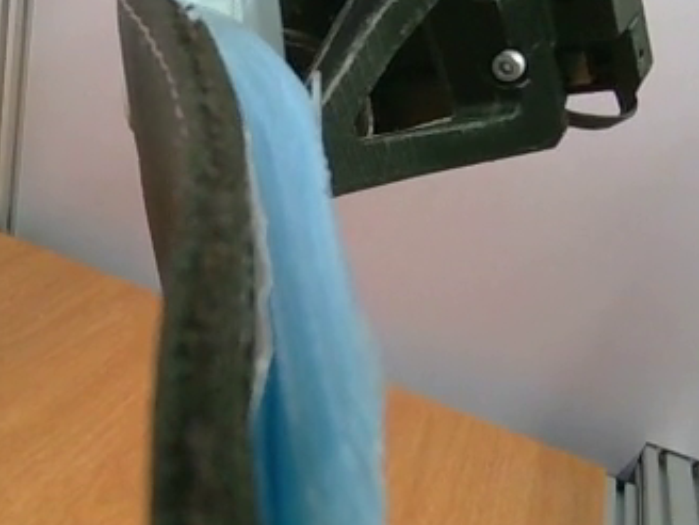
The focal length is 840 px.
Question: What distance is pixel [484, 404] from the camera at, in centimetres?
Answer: 83.5 centimetres.

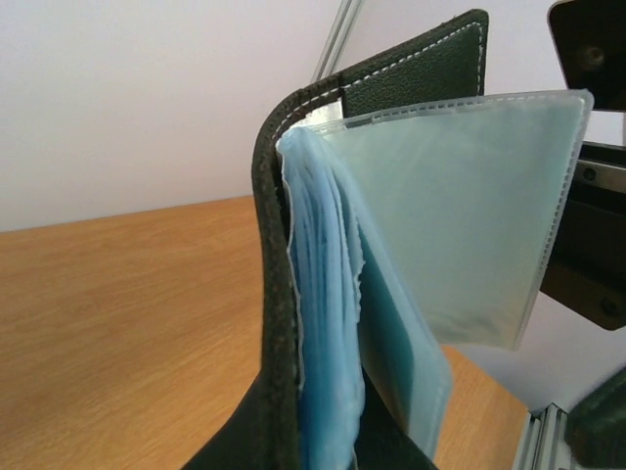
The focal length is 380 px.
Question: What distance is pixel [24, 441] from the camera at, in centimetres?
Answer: 34.7 centimetres.

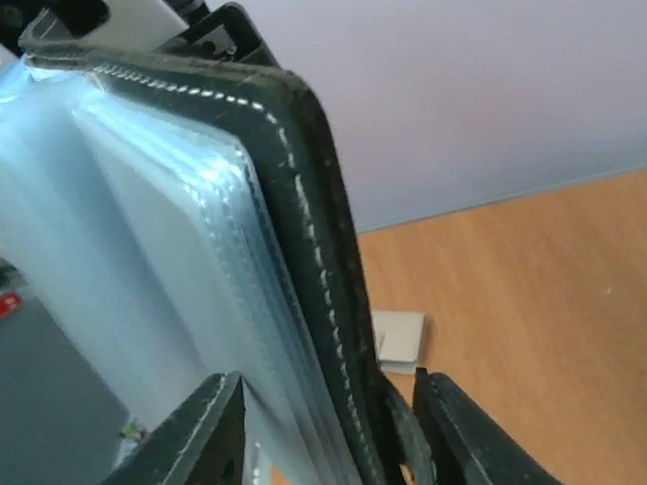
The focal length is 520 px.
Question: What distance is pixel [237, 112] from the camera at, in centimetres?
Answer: 7.4 centimetres.

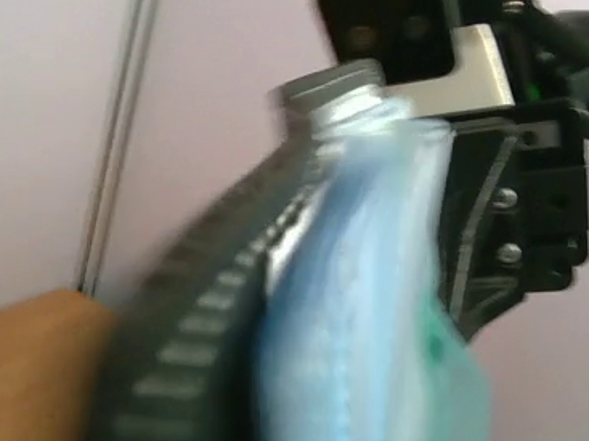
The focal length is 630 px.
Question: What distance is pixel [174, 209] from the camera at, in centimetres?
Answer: 92.4 centimetres.

